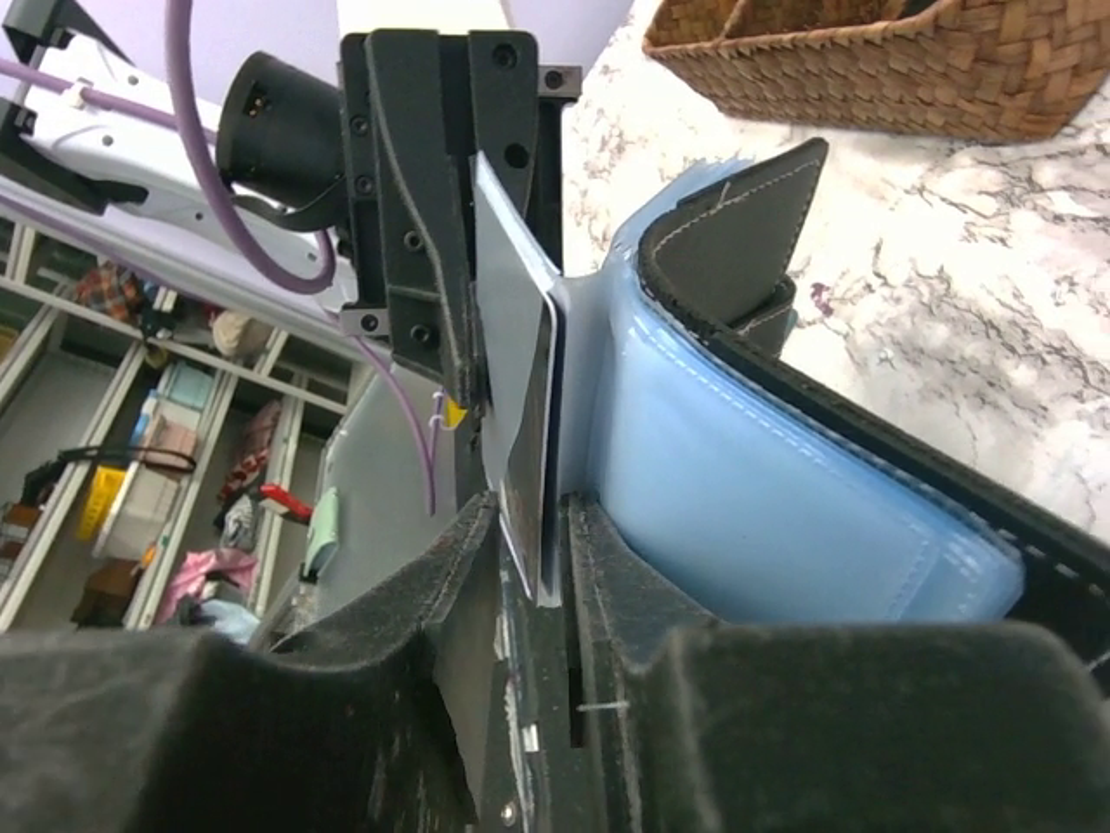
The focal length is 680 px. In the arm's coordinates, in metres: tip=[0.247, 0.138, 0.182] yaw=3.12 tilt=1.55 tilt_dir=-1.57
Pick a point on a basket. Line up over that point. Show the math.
Basket: pixel (989, 70)
Going straight down, the gripper lands at: (534, 510)
Gap right in the image ≈ 0.111 m
Gap up in the image ≈ 0.174 m
Image right, in the arm's axes = (cos(yaw), sin(yaw)) = (cos(3.12), sin(3.12)) = (-1.000, 0.022)
Image up, in the arm's axes = (-sin(yaw), cos(yaw)) = (-0.022, -1.000)
Move = gap right · image right + gap up · image up = 0.111 · (-1.000, 0.022) + 0.174 · (-0.022, -1.000) = (-0.115, -0.172) m
Goal = tip + move = (0.247, 0.138) + (-0.115, -0.172) = (0.132, -0.034) m
Length of the move = √((-0.115)² + (-0.172)²) = 0.207 m
Lined up before the move (within 0.02 m)? 0.207 ≥ 0.02, so no
